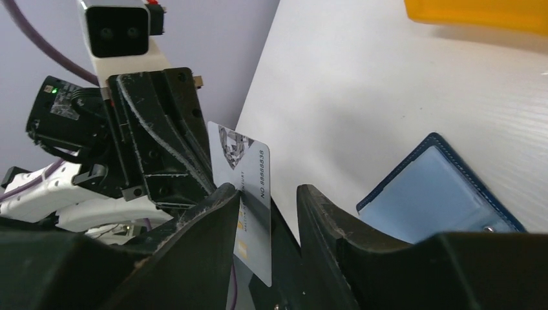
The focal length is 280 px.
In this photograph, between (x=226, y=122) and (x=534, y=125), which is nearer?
(x=534, y=125)

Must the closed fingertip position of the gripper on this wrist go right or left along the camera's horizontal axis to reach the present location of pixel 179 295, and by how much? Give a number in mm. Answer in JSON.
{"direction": "left", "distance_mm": 18}

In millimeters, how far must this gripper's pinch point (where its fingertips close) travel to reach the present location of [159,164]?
107

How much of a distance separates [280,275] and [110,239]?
0.337 m

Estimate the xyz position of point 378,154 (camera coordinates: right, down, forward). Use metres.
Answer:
(0.103, 0.001, 0.270)

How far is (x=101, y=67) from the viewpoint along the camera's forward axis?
0.210m

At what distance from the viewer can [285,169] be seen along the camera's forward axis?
431 millimetres

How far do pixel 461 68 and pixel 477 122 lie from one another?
47 mm

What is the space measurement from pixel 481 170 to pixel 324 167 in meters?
0.175

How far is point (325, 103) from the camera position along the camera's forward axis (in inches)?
14.62

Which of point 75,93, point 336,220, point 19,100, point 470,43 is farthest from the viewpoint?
point 19,100

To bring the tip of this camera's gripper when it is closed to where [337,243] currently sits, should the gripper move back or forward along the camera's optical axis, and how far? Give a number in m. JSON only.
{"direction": "back", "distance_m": 0.083}

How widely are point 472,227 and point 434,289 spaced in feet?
0.612

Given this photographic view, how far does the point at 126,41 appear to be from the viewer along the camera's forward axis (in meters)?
0.213

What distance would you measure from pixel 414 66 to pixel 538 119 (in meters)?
0.110

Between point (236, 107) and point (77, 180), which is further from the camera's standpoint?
point (236, 107)

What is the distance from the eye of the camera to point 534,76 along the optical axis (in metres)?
0.171

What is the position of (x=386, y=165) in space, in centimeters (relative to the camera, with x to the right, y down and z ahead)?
(10.6, 1.1, 25.8)

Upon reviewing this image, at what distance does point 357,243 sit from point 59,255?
0.057 m

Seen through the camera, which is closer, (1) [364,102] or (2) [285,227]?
(1) [364,102]

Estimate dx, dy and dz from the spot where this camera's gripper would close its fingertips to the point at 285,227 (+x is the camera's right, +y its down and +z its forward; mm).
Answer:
(22, 83, 238)

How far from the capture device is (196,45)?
63.1cm

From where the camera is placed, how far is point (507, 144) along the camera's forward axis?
17.6 cm

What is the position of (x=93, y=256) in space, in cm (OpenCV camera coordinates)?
(-2.1, 1.2, 3.3)

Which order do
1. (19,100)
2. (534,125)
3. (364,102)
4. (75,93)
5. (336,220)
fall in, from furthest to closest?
(19,100), (364,102), (75,93), (534,125), (336,220)

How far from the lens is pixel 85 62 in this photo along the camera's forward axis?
581 millimetres

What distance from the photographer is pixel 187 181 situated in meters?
0.200
